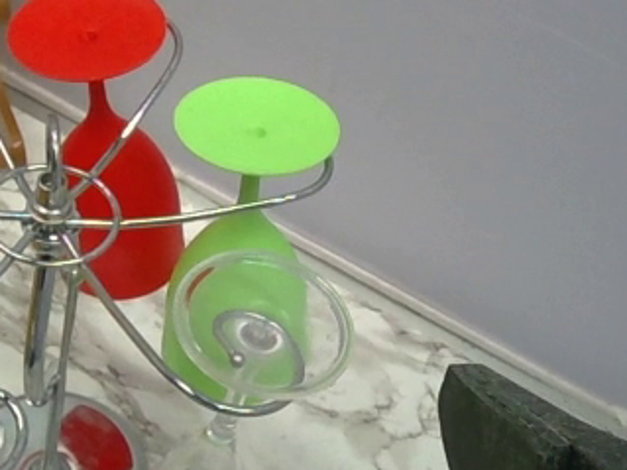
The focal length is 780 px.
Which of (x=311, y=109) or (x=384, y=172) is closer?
(x=311, y=109)

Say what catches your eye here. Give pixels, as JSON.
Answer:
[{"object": "green wine glass", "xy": [244, 280]}, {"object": "red wine glass", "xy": [107, 179]}]

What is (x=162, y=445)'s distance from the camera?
0.599 meters

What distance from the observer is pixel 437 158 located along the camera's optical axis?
664 mm

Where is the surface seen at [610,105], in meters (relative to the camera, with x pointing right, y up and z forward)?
(0.210, 0.092, 0.575)

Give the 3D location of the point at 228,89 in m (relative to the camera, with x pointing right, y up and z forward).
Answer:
(-0.041, 0.069, 0.372)

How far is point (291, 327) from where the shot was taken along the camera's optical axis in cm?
29.5

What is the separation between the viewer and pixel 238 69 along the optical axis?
0.690 metres

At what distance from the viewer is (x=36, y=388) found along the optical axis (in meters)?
0.357

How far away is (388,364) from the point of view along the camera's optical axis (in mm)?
710

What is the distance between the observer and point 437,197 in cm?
68.9

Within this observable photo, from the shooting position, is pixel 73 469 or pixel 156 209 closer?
pixel 156 209

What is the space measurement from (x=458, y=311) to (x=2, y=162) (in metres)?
0.458

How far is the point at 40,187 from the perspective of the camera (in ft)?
0.982

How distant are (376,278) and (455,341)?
96mm

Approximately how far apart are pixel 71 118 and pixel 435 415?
1.544 ft

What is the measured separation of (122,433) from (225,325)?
0.334 m

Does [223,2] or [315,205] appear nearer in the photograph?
[223,2]
